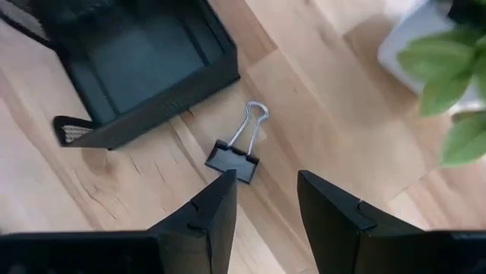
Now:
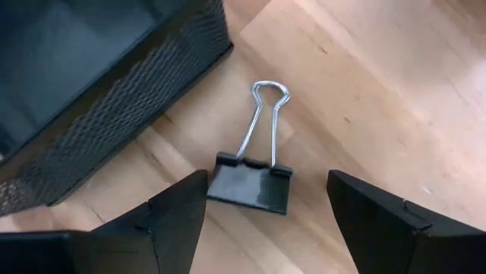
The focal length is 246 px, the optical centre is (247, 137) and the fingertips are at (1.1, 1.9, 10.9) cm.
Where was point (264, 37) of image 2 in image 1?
[261, 75]
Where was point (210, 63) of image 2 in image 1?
[224, 85]
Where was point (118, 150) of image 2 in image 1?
[156, 126]
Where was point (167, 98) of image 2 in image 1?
[194, 101]
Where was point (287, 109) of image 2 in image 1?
[265, 123]
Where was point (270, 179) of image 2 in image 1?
[245, 162]
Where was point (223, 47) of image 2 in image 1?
[233, 77]
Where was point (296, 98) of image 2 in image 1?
[272, 117]
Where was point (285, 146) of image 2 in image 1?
[259, 144]
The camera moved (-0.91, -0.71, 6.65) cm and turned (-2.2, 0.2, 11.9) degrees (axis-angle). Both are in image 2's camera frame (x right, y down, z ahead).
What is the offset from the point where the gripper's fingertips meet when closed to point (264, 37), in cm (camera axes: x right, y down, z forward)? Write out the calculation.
Match in image 1: (261, 75)
Lens distortion: small
Without the rotation = (261, 75) rotated by (2.2, -0.2, -11.9) degrees = (246, 63)
Parallax in y = 63 - 37 = 26 px
Pixels from centre = 63 - 137 = -74 px
Depth = (focal length * move down - pixels from centre * move ahead) / parallax = (246 * (-0.71) - (-74) * 6.65) / 26 = (-174.66 - (-492.1)) / 26 = 317.44 / 26 = 12.2 cm
Right of the camera = (x - centre x) * depth / focal length = (264 - 247) * 12.2 / 246 = 0.8 cm
Down from the camera = (y - centre y) * depth / focal length = (37 - 137) * 12.2 / 246 = -5.0 cm
From the fingertips = (right, down, depth) - fingertips = (0.8, -5.0, 12.2) - (1.1, 1.9, 10.9) = (-0.3, -6.9, 1.3) cm
Would closing now pinch that exact spot? no
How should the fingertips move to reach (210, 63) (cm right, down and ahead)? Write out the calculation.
Match in image 1: (224, 85)
Lens distortion: small
Without the rotation = (224, 85) rotated by (2.2, -0.2, -11.9) degrees = (212, 81)
Parallax in y = 81 - 63 = 18 px
Pixels from centre = 81 - 137 = -56 px
Depth = (focal length * move down - pixels from centre * move ahead) / parallax = (246 * (-0.71) - (-56) * 6.65) / 18 = (-174.66 - (-372.4)) / 18 = 197.74 / 18 = 11.0 cm
Right of the camera = (x - centre x) * depth / focal length = (210 - 247) * 11.0 / 246 = -1.7 cm
Down from the camera = (y - centre y) * depth / focal length = (63 - 137) * 11.0 / 246 = -3.3 cm
From the fingertips = (right, down, depth) - fingertips = (-1.7, -3.3, 11.0) - (1.1, 1.9, 10.9) = (-2.8, -5.2, 0.1) cm
Would closing now pinch that exact spot? no
